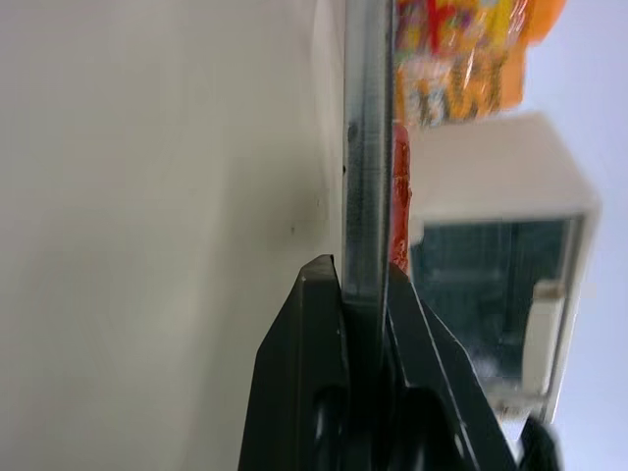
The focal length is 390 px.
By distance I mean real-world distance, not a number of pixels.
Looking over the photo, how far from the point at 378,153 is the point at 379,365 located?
0.112ft

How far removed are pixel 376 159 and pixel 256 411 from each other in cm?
4.2

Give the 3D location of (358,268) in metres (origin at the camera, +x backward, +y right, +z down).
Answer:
(-0.064, 0.007, 0.005)

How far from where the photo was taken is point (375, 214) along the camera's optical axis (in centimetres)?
6.0

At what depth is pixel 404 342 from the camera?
0.061 meters

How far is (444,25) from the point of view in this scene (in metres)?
0.419

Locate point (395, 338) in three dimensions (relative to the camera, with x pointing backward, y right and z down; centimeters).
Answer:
(-6.2, 1.3, 1.6)

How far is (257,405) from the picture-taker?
57mm

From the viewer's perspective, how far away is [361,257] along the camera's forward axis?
63 mm

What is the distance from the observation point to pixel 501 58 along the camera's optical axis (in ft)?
1.440

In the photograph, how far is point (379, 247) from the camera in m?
0.062

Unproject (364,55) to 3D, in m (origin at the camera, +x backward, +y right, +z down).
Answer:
(-0.060, 0.008, -0.028)

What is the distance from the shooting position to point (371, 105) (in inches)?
2.36

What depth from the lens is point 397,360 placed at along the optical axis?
0.059 meters
